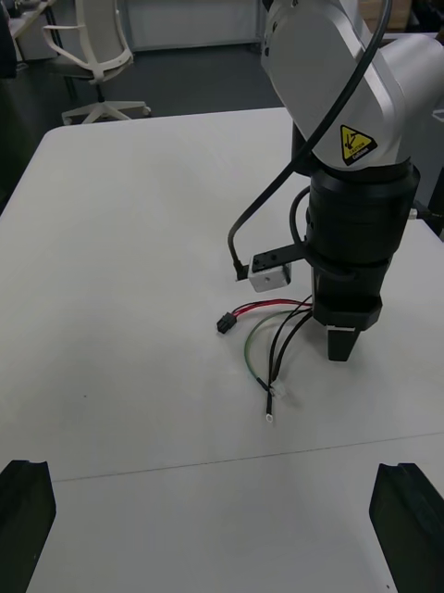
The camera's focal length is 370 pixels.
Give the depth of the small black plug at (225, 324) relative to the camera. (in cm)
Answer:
43.6 cm
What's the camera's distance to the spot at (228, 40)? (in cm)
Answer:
434.5 cm
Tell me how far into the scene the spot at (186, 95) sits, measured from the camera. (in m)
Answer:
3.307 m
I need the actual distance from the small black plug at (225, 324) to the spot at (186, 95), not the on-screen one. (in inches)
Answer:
135.6 in
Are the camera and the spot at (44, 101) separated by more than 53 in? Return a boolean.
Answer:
true
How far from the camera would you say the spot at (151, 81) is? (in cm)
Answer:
364.1 cm
